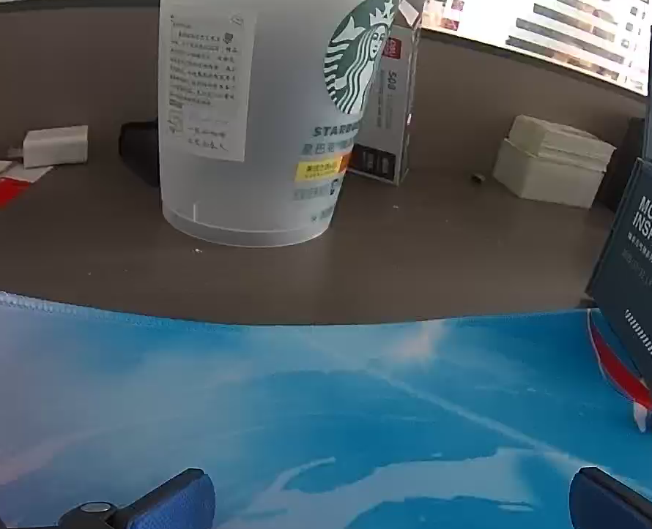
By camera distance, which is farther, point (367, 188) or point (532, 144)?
point (532, 144)

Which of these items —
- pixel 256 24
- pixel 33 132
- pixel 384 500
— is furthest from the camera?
pixel 33 132

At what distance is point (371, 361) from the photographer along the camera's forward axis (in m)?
0.23

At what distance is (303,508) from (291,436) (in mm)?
30

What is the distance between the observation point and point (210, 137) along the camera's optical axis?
0.901ft

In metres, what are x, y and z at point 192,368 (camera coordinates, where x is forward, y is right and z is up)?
(0.198, -0.050, -0.038)

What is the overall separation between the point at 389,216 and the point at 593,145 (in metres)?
0.24

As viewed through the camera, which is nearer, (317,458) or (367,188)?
(317,458)

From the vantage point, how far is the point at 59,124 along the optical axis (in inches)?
15.82

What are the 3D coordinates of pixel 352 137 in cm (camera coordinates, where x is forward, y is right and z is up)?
(31.1, 1.4, 7.4)

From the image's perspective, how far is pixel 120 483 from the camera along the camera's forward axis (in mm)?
150

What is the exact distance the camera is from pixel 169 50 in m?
0.27

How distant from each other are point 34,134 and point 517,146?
0.42 metres

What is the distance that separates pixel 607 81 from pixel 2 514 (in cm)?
60.8

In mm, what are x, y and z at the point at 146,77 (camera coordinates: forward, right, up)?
(403, -145, 151)

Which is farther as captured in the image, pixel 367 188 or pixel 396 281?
pixel 367 188

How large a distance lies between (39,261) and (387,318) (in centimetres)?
18.5

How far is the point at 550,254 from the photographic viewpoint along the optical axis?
14.84 inches

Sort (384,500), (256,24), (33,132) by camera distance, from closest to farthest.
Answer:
(384,500), (256,24), (33,132)

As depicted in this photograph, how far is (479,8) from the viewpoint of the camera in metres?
0.45

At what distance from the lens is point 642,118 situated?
52.7 cm

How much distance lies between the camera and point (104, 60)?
38.8cm

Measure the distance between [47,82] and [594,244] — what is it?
0.47 m
